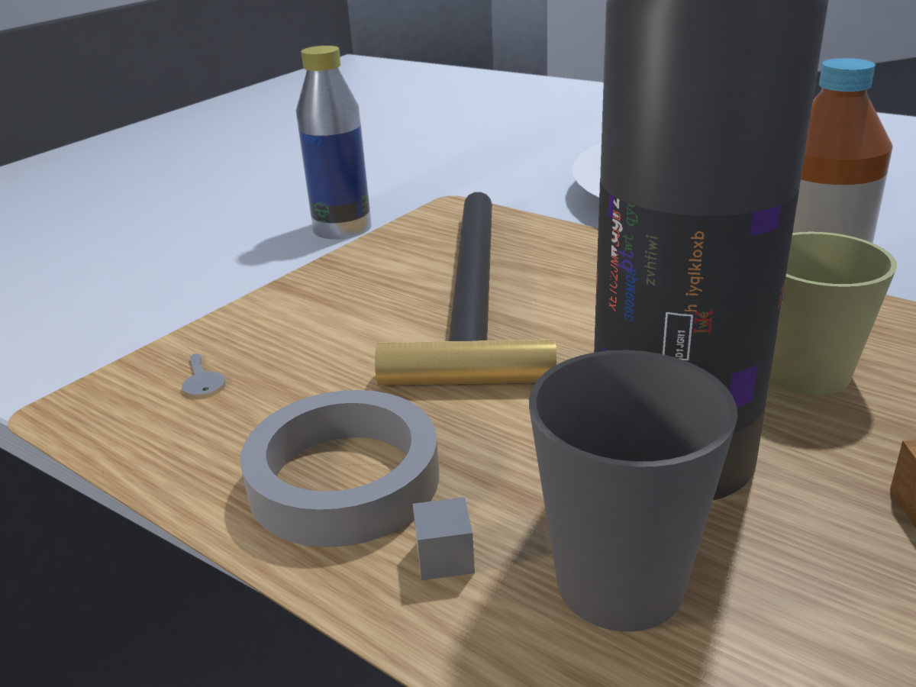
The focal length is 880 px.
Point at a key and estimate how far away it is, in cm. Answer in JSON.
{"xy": [202, 381], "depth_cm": 55.8}
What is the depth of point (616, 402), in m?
0.39
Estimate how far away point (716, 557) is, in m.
0.41
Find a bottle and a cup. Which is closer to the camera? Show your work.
Bottle: pixel (332, 148), depth ~ 71.5 cm
Cup: pixel (625, 506), depth ~ 32.6 cm
Comparison: 32.6 < 71.5
Closer: cup
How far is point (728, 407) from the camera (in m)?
0.34
